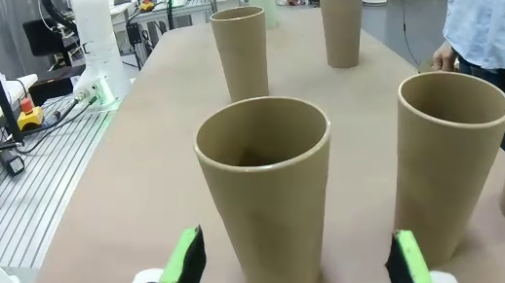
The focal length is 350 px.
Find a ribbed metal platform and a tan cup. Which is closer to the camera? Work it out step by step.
Ribbed metal platform: pixel (17, 211), depth ≈ 61.5 cm
Tan cup: pixel (262, 148), depth ≈ 27.5 cm
Depths: 27.5 < 61.5
Closer: tan cup
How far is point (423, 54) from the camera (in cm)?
324.7
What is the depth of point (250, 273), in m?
0.258
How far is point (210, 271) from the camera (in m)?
0.319
